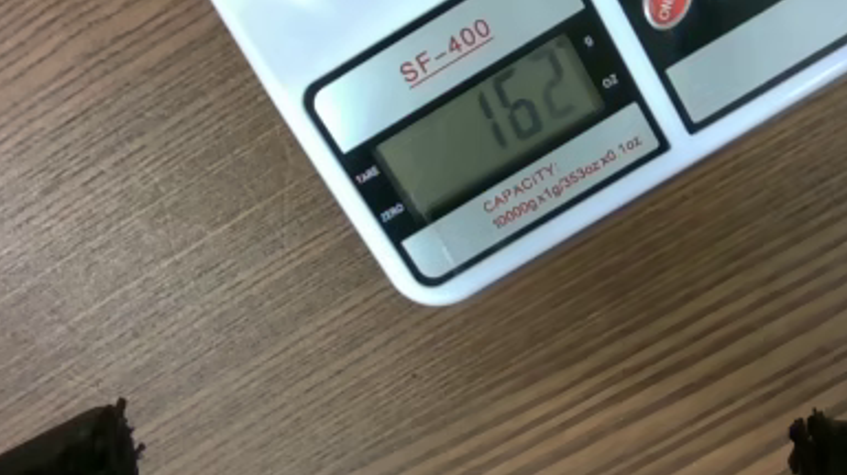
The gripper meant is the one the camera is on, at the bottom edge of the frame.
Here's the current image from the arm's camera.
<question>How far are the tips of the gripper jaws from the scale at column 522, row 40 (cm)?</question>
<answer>9.6 centimetres.</answer>
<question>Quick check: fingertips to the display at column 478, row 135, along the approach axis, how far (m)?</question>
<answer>0.084 metres.</answer>
